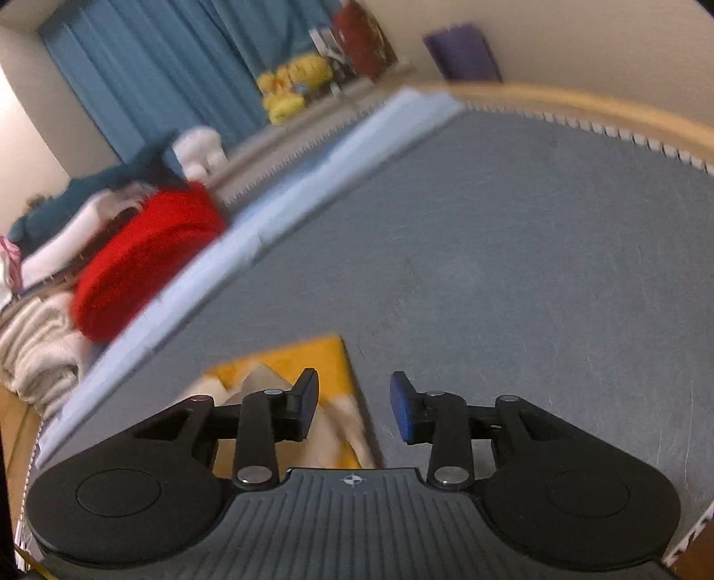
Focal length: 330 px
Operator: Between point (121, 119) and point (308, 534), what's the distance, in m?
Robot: 2.271m
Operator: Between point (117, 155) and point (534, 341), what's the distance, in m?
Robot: 2.262m
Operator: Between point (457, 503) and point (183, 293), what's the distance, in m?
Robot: 0.828m
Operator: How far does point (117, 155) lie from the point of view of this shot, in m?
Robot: 1.532m
